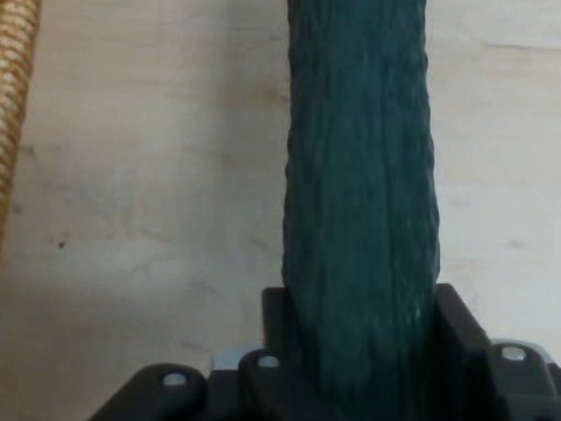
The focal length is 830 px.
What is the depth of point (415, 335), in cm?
17.4
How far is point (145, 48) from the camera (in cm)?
27.1
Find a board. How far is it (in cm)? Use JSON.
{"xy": [156, 212], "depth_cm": 26.0}
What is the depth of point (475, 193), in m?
0.268
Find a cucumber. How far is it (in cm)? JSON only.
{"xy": [359, 185], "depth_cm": 17.8}
